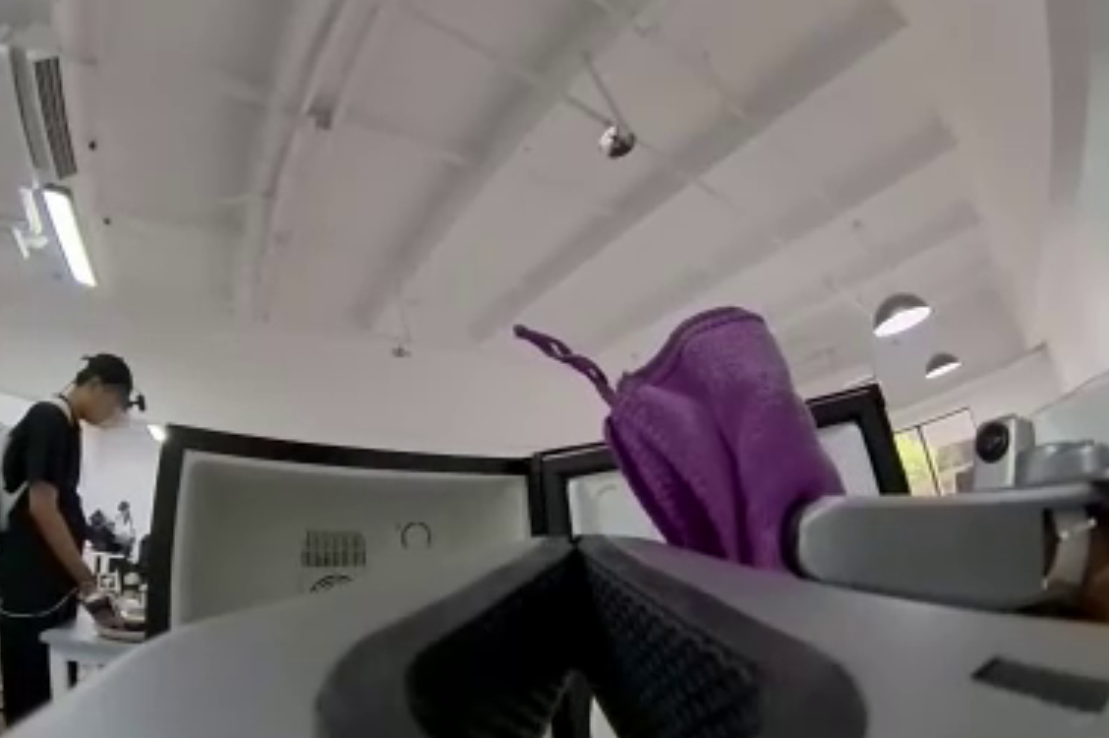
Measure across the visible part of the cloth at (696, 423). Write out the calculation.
Physical span ≈ 6.4 cm
Edge pixels: (622, 475), (785, 363)
Span in pixels = √((785 - 622)² + (475 - 363)²) = 198 px
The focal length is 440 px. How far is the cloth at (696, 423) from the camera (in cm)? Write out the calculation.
Depth = focal length · physical span / span in pixels = 440 · 6.4 / 198 = 14.2 cm
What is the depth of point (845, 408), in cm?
48.5
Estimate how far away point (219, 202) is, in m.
2.95
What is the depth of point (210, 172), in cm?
268.6
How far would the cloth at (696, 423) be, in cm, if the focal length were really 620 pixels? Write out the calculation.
Depth = focal length · physical span / span in pixels = 620 · 6.4 / 198 = 20.0 cm
